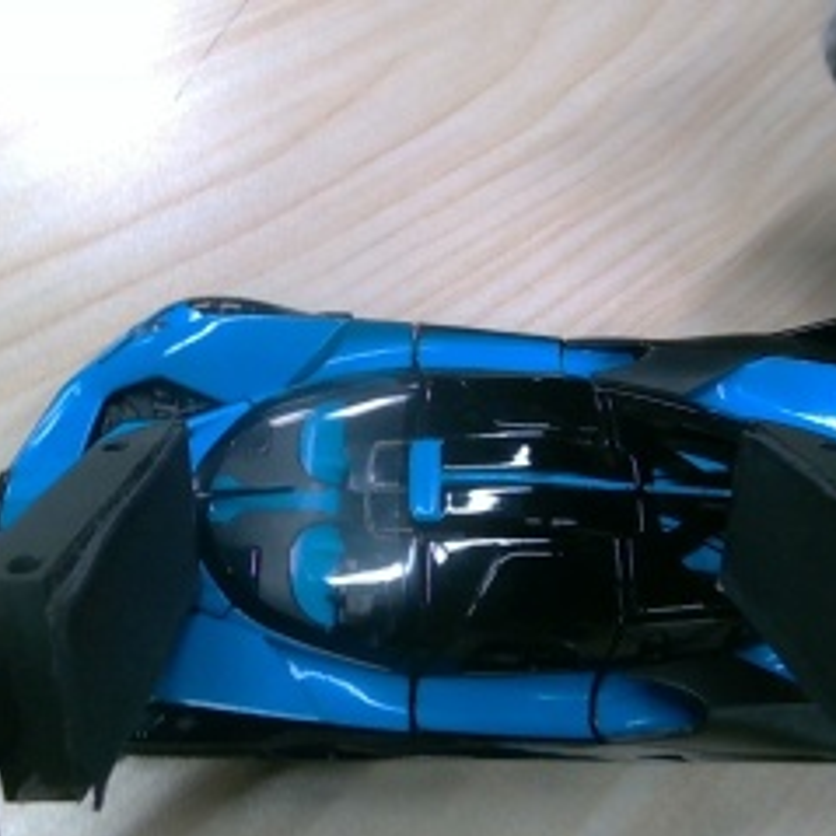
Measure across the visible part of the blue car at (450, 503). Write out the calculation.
True size: about 5.5 cm
Edges: (445, 749), (454, 330)
Size in the image = sqrt((454 - 445)^2 + (749 - 330)^2) = 419 px
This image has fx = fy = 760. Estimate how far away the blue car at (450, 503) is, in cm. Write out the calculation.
Depth = focal length * true size / size in the image = 760 * 5.5 / 419 = 10.0 cm
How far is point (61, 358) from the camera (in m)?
0.140
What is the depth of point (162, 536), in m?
0.081
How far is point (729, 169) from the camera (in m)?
0.183
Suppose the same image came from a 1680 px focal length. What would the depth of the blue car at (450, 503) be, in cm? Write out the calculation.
Depth = focal length * true size / size in the image = 1680 * 5.5 / 419 = 22.1 cm
